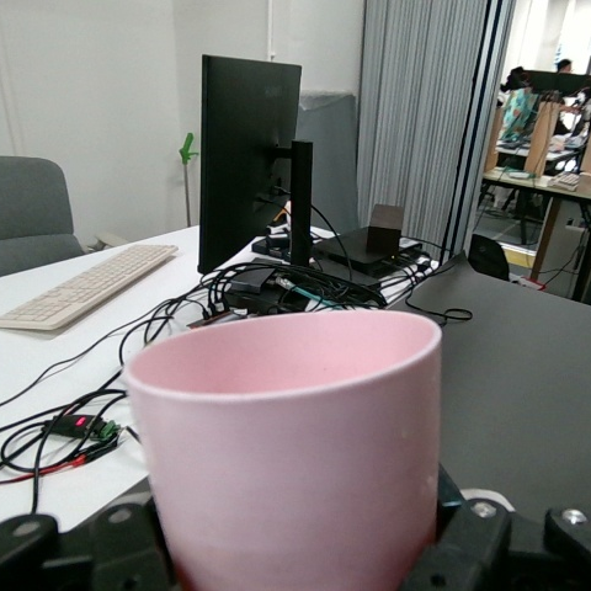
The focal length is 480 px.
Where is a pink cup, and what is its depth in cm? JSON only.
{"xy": [288, 463], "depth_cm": 8.2}
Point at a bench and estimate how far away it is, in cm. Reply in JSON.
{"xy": [530, 357], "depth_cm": 89.7}
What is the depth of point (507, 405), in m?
0.76
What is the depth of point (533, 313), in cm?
108.3
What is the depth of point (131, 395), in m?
0.09
